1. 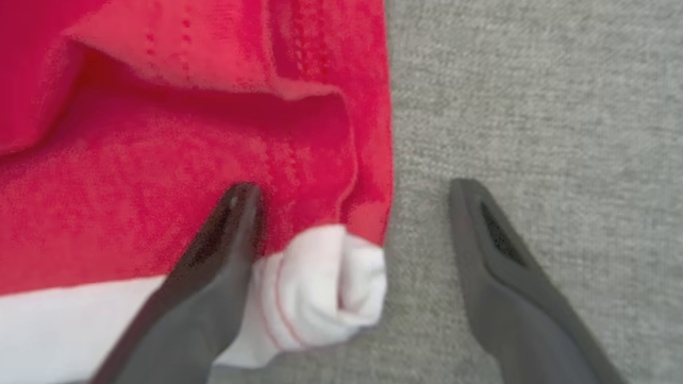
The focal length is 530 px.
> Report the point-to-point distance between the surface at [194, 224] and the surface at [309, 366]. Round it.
approximately 3 centimetres
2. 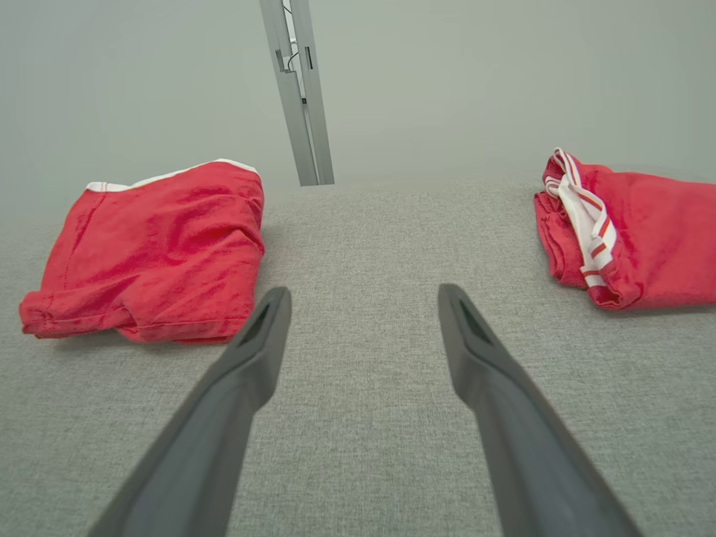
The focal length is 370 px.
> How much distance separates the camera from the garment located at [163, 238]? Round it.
approximately 27 centimetres
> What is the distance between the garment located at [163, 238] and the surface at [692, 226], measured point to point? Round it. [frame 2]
approximately 39 centimetres
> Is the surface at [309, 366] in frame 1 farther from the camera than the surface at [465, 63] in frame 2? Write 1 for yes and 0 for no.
0
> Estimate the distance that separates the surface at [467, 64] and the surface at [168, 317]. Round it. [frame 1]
approximately 7 centimetres
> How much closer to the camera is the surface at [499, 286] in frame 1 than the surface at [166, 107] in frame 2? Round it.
64 centimetres
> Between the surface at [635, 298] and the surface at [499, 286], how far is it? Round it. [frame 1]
approximately 3 centimetres
